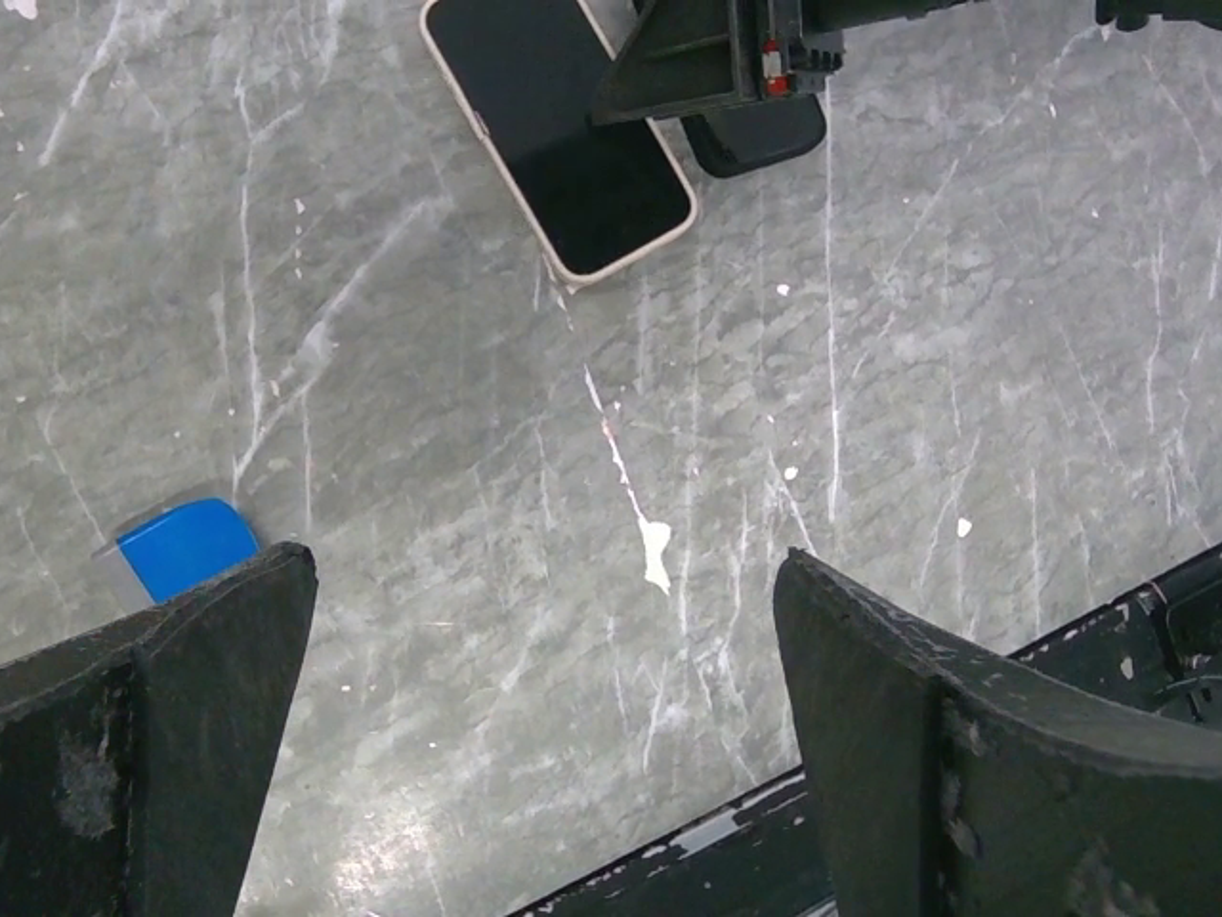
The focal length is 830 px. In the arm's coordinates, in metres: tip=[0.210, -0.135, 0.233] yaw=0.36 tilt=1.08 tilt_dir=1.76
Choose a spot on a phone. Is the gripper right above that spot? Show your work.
Phone: at (524, 52)
Where the gripper would land: (414, 582)
Error right in the picture ~ 0.039 m
Error up in the picture ~ 0.248 m
Picture right, in the arm's axes = (cos(yaw), sin(yaw)) = (cos(0.36), sin(0.36)) = (0.936, 0.352)
Picture up, in the arm's axes = (-sin(yaw), cos(yaw)) = (-0.352, 0.936)
Move = error right * picture right + error up * picture up = 0.039 * (0.936, 0.352) + 0.248 * (-0.352, 0.936) = (-0.051, 0.246) m
Goal = tip + move = (0.210, -0.135) + (-0.051, 0.246) = (0.159, 0.111) m
Length of the move = sqrt((-0.051)**2 + 0.246**2) = 0.251 m
Lined up (within 0.02 m)? 0.251 >= 0.02, so no
